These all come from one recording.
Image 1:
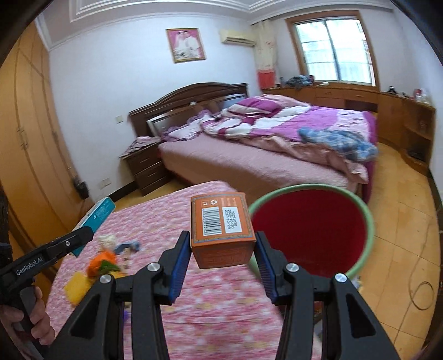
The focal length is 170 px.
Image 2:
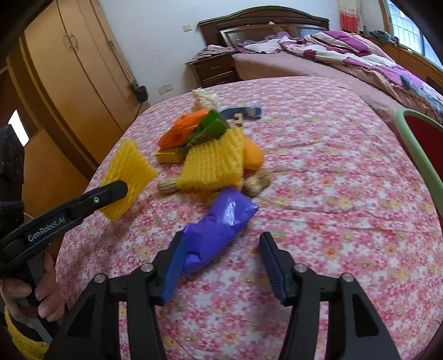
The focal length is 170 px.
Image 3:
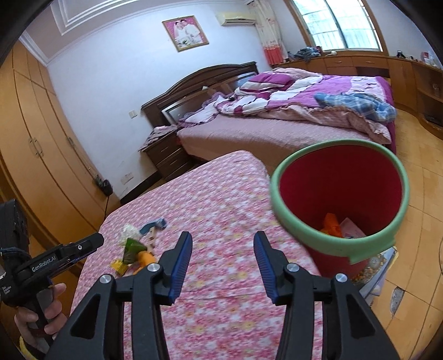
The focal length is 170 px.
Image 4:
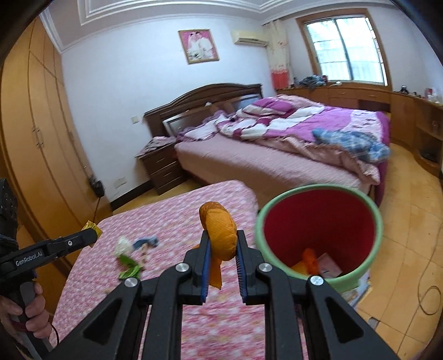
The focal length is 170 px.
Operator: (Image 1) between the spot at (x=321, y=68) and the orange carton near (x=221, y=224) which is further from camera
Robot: the spot at (x=321, y=68)
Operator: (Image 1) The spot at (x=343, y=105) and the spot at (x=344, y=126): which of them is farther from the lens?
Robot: the spot at (x=343, y=105)
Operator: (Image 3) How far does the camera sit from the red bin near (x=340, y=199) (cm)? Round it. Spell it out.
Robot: thirty-five centimetres
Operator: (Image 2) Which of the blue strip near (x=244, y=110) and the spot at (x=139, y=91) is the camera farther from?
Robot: the spot at (x=139, y=91)
